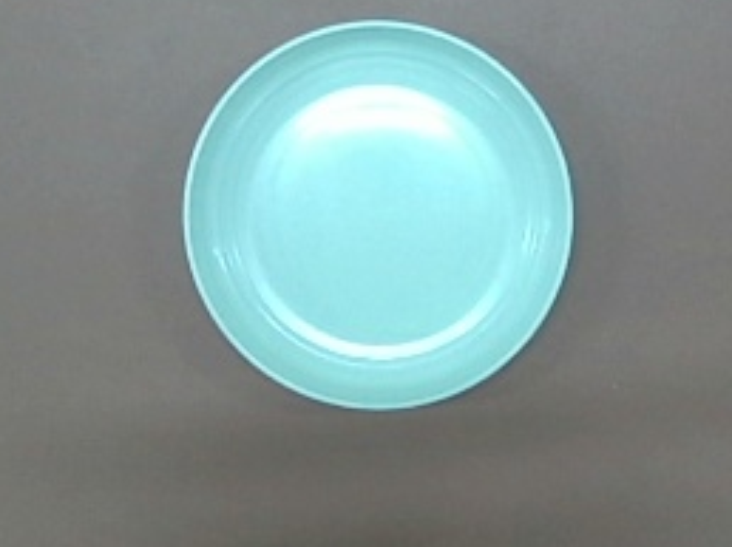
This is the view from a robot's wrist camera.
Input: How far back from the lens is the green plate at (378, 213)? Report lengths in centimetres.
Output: approximately 58 cm
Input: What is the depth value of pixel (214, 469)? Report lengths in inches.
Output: approximately 24 in
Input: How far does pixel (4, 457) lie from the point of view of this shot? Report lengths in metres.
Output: approximately 0.60 m
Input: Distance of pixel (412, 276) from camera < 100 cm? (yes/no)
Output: yes
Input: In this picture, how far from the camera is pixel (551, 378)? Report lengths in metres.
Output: approximately 0.59 m
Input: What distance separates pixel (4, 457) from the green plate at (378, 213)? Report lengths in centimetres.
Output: approximately 24 cm
